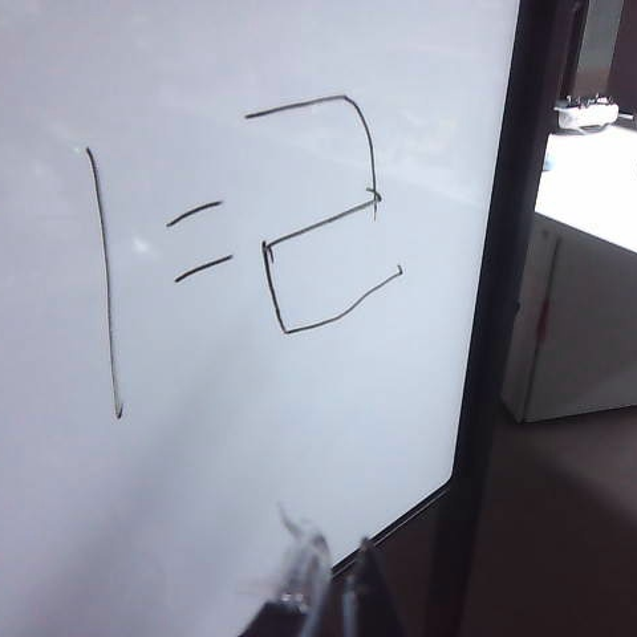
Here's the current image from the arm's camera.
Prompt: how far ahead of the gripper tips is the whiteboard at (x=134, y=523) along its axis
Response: Estimated 0.164 m.

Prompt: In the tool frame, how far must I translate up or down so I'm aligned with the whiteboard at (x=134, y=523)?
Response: Move 0.172 m down.

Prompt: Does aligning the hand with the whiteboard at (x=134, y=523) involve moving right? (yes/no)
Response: no

